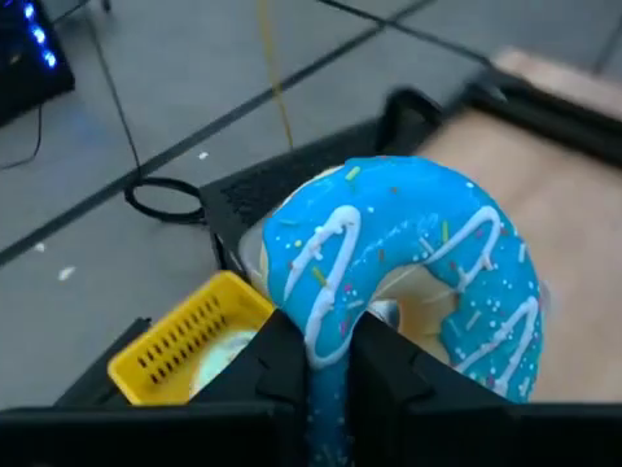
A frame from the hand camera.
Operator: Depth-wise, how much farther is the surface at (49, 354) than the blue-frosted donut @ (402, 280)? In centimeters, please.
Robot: Approx. 103.1 centimetres
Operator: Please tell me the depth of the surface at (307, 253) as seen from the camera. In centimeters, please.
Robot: Approx. 8.5 centimetres
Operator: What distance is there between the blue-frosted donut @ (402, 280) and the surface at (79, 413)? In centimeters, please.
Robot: Approx. 7.8 centimetres
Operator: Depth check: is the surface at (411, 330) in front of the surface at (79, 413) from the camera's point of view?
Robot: No
